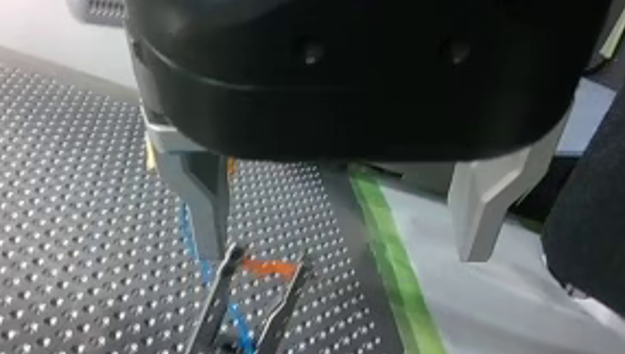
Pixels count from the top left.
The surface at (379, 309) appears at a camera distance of 57.0 cm.
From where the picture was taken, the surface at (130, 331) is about 42.5 cm away.
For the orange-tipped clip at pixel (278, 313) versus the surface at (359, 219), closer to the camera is the orange-tipped clip at pixel (278, 313).
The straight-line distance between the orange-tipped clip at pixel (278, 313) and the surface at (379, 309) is 34.8 cm.
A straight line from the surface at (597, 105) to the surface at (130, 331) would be 95.2 cm long.
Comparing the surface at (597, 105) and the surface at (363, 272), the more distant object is the surface at (597, 105).
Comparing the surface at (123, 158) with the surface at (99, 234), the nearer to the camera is the surface at (99, 234).
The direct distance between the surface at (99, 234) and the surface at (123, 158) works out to 15.4 cm.
